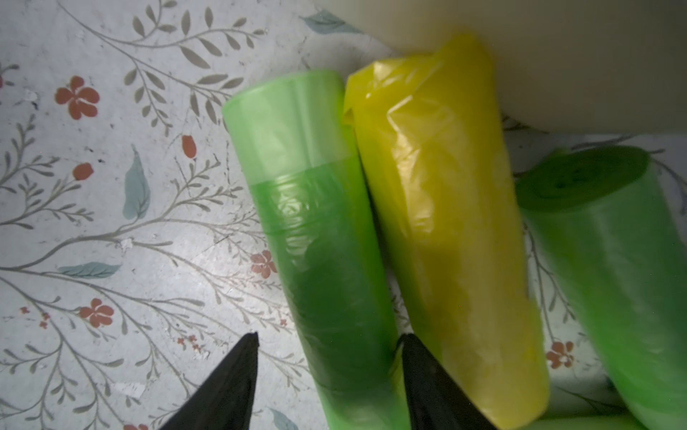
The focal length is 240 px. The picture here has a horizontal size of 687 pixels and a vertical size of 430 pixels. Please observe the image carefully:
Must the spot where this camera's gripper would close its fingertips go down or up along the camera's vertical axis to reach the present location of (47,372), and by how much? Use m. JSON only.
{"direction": "down", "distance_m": 0.030}

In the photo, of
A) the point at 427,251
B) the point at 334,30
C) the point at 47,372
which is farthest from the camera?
the point at 47,372

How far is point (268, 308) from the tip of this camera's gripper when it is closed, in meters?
0.05

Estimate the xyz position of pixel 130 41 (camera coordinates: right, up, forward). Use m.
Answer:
(-0.086, 0.067, 0.102)

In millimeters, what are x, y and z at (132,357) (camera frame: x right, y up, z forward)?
(-107, -73, 129)

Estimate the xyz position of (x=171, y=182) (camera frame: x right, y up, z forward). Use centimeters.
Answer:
(-7.6, 1.2, 11.3)

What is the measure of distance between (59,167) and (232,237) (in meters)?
0.08

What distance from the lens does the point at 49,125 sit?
106 millimetres

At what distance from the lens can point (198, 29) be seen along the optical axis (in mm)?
103

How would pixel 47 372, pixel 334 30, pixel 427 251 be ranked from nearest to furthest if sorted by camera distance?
pixel 427 251 → pixel 334 30 → pixel 47 372

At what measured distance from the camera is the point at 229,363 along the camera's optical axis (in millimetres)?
77

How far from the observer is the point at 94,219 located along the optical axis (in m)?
0.12

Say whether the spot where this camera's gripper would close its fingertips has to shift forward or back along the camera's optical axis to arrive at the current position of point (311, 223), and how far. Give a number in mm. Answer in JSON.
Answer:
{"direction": "back", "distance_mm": 18}

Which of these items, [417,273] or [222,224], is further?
[222,224]

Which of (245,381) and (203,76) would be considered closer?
(245,381)

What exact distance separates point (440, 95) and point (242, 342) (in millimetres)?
98

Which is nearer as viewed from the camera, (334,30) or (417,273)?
(417,273)

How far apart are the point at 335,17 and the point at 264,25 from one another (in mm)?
31

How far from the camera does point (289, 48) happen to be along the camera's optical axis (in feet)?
0.35

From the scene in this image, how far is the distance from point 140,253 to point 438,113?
0.466 feet

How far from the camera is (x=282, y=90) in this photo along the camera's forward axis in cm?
7.0

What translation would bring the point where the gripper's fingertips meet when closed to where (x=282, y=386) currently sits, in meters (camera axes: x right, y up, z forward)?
(-0.029, -0.042, 0.042)

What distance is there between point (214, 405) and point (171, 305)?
82 millimetres

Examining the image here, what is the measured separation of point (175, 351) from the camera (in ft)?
0.42

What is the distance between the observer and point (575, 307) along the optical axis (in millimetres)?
119

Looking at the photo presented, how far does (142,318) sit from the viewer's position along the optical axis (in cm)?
12.5

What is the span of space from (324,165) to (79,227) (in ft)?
0.41
